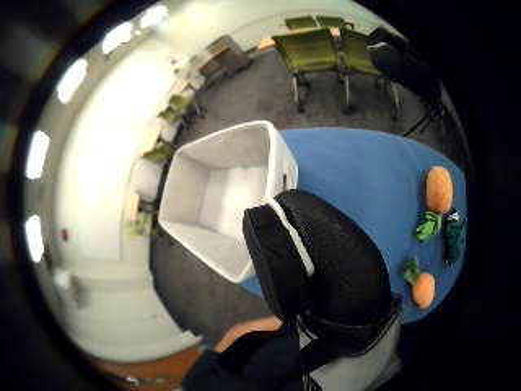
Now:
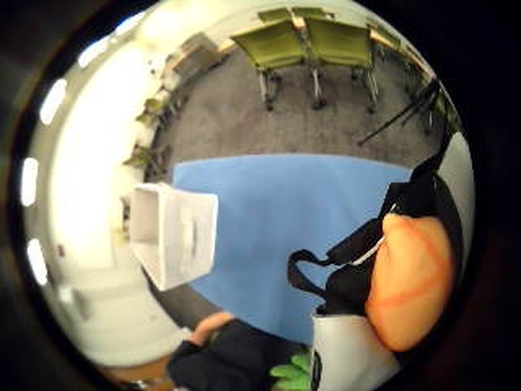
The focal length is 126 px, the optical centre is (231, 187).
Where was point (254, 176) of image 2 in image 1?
[336, 147]
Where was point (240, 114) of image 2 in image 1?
[270, 115]
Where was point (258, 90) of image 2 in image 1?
[288, 93]
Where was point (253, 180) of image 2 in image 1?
[335, 150]
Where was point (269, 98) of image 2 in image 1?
[300, 101]
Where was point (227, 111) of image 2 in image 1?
[256, 111]
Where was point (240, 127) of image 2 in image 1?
hidden
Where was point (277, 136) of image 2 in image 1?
hidden
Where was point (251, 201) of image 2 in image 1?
[337, 170]
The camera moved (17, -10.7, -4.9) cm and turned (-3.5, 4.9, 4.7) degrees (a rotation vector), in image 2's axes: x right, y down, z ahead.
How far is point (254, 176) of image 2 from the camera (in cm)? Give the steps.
In image 1: (336, 147)
Lens distortion: too large to triangulate
Estimated depth ≈ 30.9 cm
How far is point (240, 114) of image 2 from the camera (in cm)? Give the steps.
In image 1: (270, 115)
Lens distortion: too large to triangulate
Estimated depth ≈ 135.6 cm
